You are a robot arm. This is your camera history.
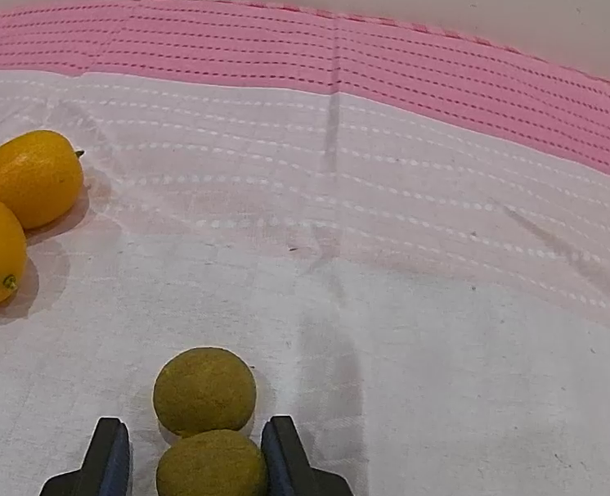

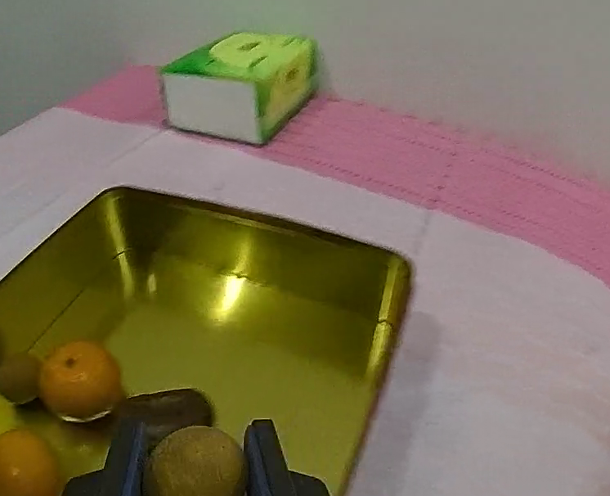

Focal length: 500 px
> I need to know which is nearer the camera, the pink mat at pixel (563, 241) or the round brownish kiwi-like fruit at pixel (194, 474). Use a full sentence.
Measured from the camera, the closer of the pink mat at pixel (563, 241) and the round brownish kiwi-like fruit at pixel (194, 474) is the round brownish kiwi-like fruit.
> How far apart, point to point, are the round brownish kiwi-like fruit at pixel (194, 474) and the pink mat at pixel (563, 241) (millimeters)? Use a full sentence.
Measured point to point, the round brownish kiwi-like fruit at pixel (194, 474) and the pink mat at pixel (563, 241) are 327 mm apart.
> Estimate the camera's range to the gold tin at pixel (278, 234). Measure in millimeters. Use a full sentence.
The z-distance from the camera to the gold tin at pixel (278, 234) is 252 mm.
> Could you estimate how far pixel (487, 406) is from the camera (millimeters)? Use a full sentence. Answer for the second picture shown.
Measured from the camera, pixel (487, 406) is 227 mm away.
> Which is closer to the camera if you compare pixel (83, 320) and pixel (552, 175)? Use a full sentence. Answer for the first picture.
Checking pixel (83, 320) against pixel (552, 175), the one with less depth is pixel (83, 320).
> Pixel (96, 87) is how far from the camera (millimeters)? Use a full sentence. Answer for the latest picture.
The image puts pixel (96, 87) at a depth of 525 mm.
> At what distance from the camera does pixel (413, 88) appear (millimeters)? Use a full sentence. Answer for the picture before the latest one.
Along the camera's viewing axis, pixel (413, 88) is 287 mm out.
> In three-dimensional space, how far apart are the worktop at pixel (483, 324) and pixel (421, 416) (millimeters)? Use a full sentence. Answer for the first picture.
The vector from the worktop at pixel (483, 324) to pixel (421, 416) has a length of 44 mm.
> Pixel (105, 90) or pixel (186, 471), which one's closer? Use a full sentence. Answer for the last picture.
Between pixel (186, 471) and pixel (105, 90), the one closer to the camera is pixel (186, 471).
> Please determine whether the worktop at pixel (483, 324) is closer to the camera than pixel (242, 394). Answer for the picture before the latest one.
no
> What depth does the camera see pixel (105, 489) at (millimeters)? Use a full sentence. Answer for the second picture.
In camera coordinates, pixel (105, 489) has a depth of 80 mm.
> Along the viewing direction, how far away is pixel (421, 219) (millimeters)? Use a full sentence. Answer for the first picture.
The depth at pixel (421, 219) is 196 mm.
